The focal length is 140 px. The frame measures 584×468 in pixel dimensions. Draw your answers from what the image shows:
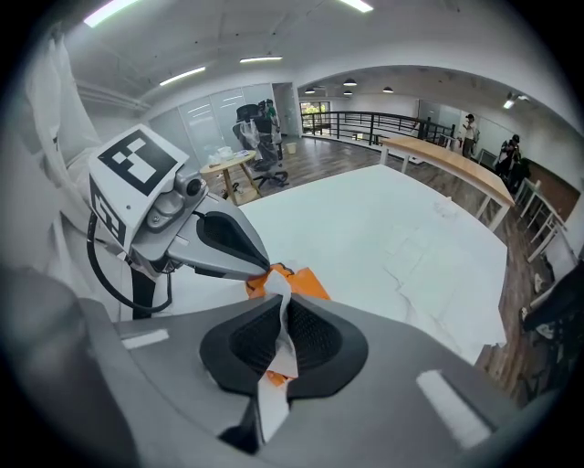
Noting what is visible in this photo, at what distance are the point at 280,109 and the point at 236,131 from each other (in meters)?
4.363

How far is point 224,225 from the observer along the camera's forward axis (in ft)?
0.523

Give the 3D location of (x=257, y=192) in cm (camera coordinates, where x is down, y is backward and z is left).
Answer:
(-39.6, -146.9, 38.0)

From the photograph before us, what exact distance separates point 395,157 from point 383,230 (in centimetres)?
345.1

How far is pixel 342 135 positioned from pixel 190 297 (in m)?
4.624

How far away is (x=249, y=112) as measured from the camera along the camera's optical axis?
121.5 cm

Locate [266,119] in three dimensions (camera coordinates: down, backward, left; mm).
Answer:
(-1236, -1308, 287)

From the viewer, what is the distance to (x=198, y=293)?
0.219m

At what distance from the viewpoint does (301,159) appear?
9.169 feet

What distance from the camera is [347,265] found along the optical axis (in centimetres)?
22.6

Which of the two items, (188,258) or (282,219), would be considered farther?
(282,219)

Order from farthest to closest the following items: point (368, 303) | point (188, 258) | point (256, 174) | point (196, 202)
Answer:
1. point (256, 174)
2. point (368, 303)
3. point (196, 202)
4. point (188, 258)

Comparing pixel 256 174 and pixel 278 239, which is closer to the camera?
pixel 278 239

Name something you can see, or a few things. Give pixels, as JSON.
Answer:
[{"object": "orange pack", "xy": [308, 281]}, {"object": "white tissue", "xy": [271, 388]}]

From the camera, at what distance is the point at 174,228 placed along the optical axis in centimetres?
11.2

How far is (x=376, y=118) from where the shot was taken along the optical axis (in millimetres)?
2725

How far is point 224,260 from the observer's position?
12.7cm

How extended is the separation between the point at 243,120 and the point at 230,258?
1.740 metres
